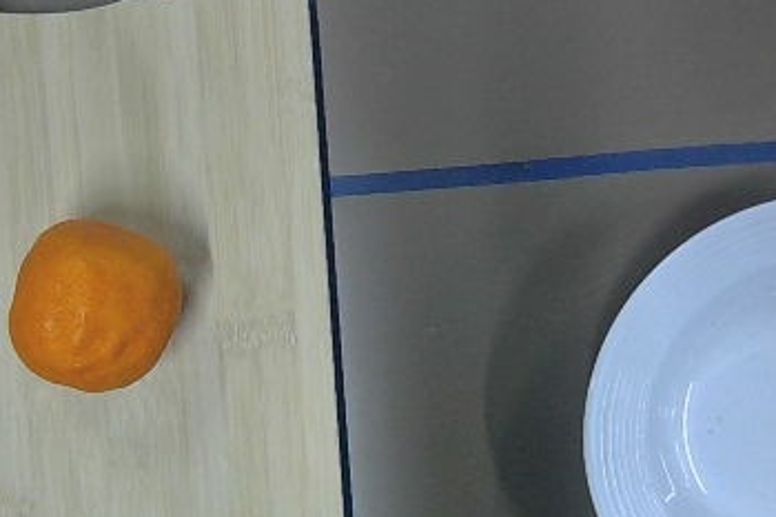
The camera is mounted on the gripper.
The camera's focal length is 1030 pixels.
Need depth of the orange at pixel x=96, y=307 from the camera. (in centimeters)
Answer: Roughly 42.5 centimeters
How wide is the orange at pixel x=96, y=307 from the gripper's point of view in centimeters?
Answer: Roughly 6.7 centimeters
